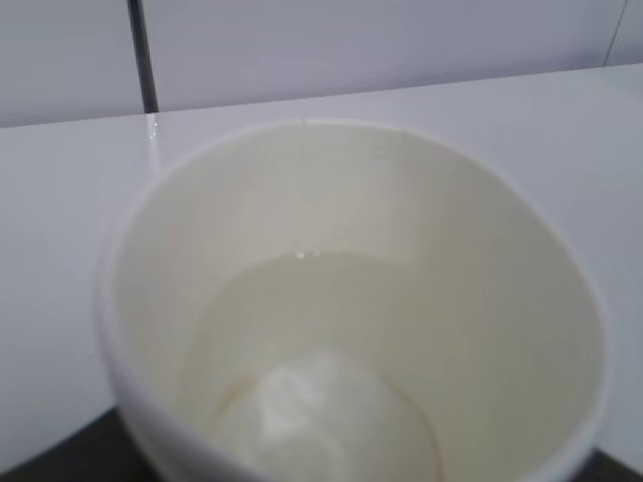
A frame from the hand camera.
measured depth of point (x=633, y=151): 0.291m
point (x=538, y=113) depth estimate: 0.329m
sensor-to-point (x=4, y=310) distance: 0.166m
